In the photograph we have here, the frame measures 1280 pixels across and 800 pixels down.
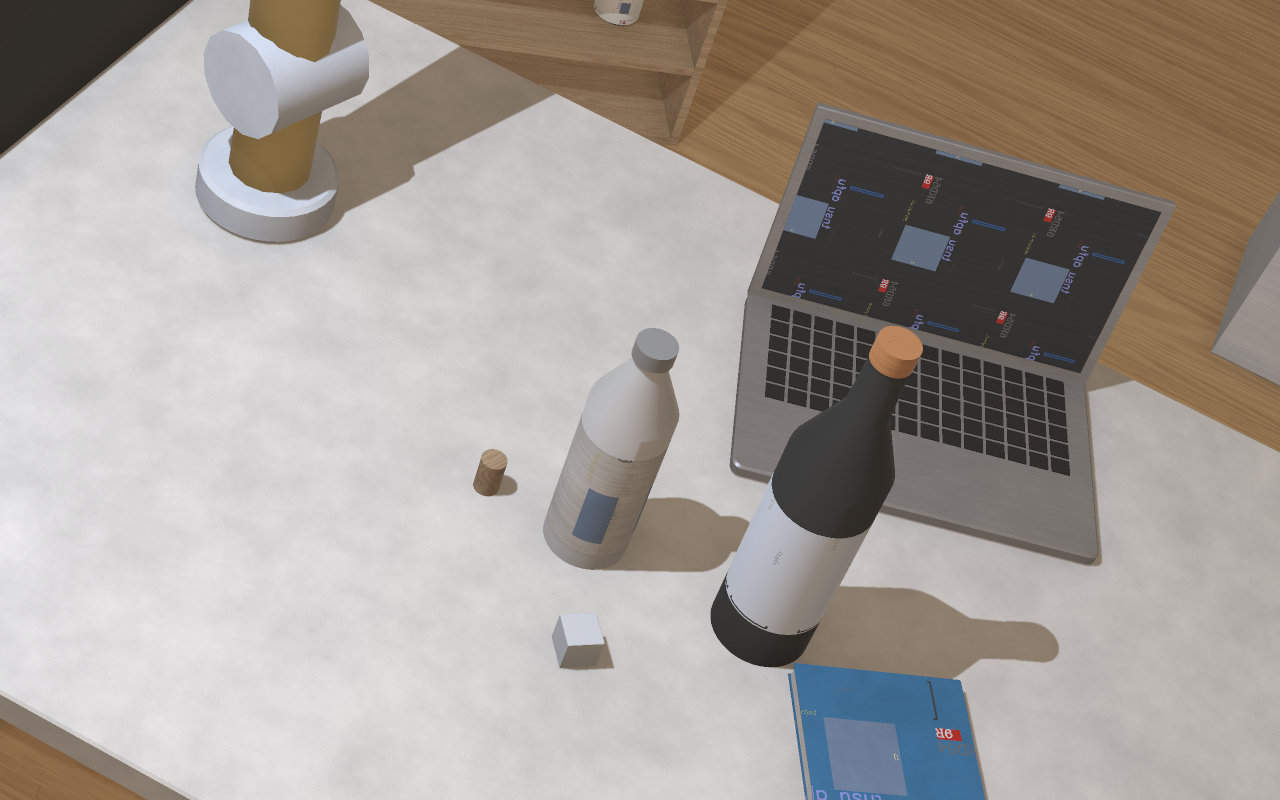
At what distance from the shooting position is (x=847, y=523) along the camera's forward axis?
1352 millimetres

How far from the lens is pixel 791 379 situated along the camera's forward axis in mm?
1662

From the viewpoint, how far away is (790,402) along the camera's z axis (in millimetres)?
1643

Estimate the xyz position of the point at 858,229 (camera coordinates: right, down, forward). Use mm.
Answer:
(181, -141, 1678)

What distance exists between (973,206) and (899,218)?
0.199ft

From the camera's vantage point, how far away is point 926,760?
1429 mm

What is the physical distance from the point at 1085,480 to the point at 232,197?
2.392 feet

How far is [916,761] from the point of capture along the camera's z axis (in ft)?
4.677

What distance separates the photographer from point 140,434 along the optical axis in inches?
57.63

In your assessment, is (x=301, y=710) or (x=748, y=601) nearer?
(x=301, y=710)

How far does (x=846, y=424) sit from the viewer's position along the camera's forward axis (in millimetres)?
1319

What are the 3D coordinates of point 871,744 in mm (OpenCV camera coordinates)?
(163, 242, 1426)

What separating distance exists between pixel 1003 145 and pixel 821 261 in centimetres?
186.3

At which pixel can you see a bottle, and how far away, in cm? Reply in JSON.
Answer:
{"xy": [815, 514], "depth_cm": 134.9}

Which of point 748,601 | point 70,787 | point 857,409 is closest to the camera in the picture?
point 857,409

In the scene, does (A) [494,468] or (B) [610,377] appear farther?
(A) [494,468]

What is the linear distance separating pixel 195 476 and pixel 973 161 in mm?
663

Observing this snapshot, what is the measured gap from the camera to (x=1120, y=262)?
168.2cm

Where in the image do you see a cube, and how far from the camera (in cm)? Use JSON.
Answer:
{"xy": [578, 640], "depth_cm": 140.5}
